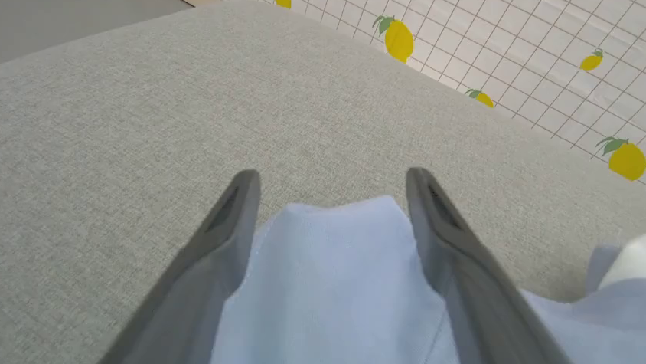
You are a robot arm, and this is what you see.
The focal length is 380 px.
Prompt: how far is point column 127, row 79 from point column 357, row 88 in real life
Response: ~187 mm.

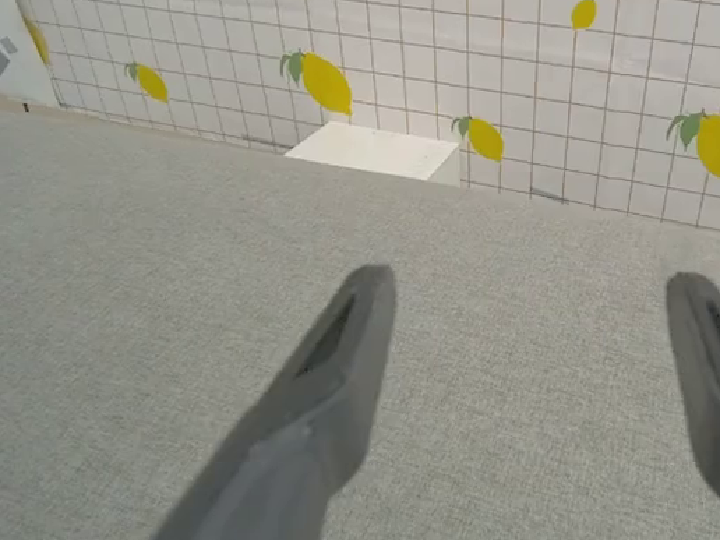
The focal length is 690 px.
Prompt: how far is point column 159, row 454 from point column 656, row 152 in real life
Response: ~777 mm.

